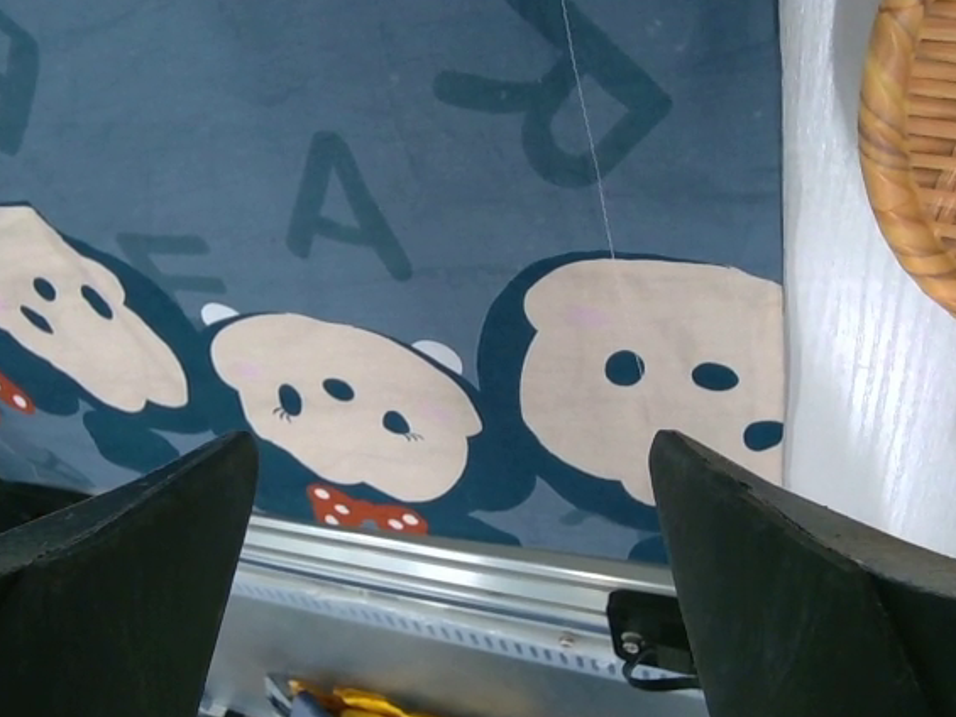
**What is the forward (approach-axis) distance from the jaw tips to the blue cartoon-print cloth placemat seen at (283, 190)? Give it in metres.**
I'd say 0.117 m.

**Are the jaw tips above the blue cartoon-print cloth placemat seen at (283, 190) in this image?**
No.

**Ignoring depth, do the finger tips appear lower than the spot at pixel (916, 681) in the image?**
No.

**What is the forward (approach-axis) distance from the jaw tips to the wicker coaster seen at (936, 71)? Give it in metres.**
I'd say 0.056 m.

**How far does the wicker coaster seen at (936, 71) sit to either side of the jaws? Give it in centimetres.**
Best guess: 10.5 cm to the right.

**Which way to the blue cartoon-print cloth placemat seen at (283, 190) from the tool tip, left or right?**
Left, judging by the image.

